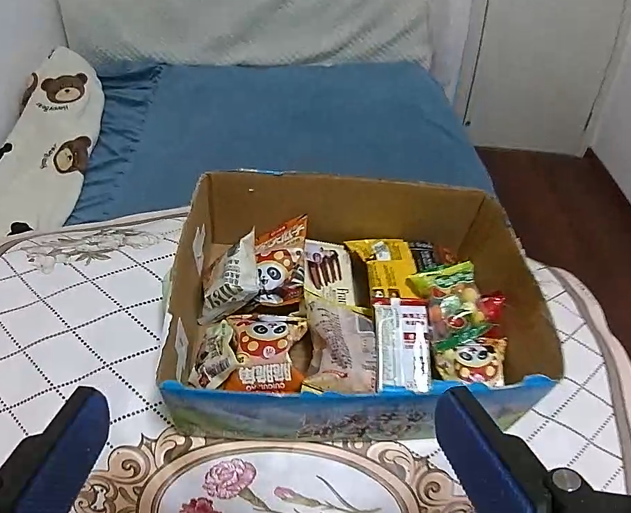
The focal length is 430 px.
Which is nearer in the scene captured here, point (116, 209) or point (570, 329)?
point (570, 329)

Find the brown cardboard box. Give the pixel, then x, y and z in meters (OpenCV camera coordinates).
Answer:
[510,241], at (0.212, -0.017, 0.429)

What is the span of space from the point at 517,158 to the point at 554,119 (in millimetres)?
312

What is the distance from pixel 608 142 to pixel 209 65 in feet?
6.68

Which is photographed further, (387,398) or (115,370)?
(115,370)

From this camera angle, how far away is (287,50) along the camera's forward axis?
5.034ft

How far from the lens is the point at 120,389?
0.36 m

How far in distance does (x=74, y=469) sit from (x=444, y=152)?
4.181ft

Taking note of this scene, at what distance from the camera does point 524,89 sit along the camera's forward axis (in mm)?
1795

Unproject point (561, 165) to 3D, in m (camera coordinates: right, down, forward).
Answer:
(1.345, -0.494, 2.015)

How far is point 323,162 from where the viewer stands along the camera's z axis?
1165 millimetres

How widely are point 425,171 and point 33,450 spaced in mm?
1181

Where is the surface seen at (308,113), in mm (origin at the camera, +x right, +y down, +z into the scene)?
(-16, -461, 1325)

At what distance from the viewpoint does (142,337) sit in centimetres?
40.1

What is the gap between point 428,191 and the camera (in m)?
0.47

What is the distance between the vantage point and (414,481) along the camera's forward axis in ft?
1.16

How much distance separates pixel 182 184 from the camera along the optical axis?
3.607ft
